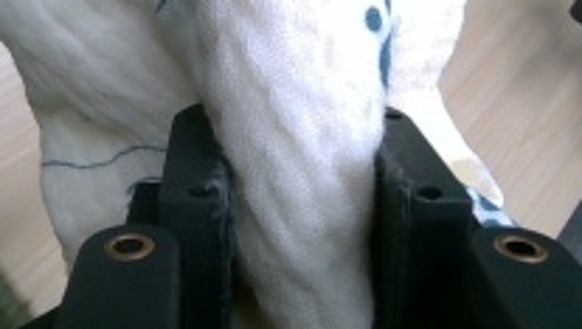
From the camera's point of view, which is nearer: the surface at (x=113, y=268) or the surface at (x=80, y=12)?
Answer:
The surface at (x=113, y=268)
I need the actual distance from the surface at (x=431, y=23) to the surface at (x=80, y=12), not the on-screen one.
Answer:
6.4 cm
How far is the surface at (x=431, y=23) from where the picture was taken?
Answer:
11.5 cm
Estimate how far from the lens the surface at (x=380, y=192) is.
Answer:
8.7 cm
What's the depth to the surface at (x=116, y=119)?
Answer:
11.4 cm
Range to the surface at (x=409, y=142)?
Answer:
9.1 cm
